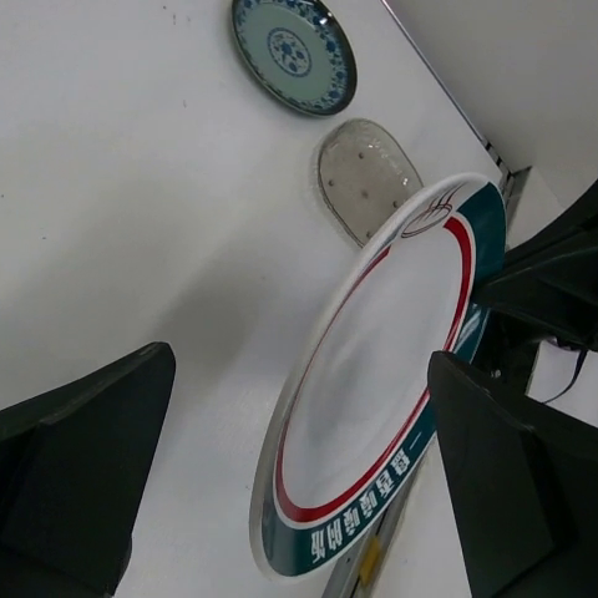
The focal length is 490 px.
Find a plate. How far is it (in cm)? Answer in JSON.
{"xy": [351, 429], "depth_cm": 21.0}
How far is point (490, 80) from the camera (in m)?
0.699
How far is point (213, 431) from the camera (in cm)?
36.2
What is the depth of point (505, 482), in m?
0.089
